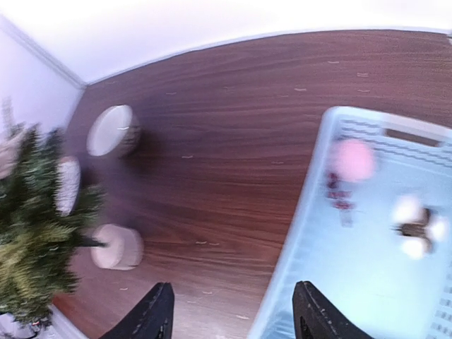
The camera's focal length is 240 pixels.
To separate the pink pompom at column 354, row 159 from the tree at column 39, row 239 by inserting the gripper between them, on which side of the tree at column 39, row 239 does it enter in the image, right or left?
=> right
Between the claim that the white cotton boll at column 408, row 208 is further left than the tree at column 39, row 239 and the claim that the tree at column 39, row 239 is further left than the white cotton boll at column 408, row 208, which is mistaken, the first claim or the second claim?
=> the first claim
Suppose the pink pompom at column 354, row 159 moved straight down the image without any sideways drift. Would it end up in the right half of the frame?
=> yes
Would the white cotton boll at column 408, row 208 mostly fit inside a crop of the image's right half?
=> yes
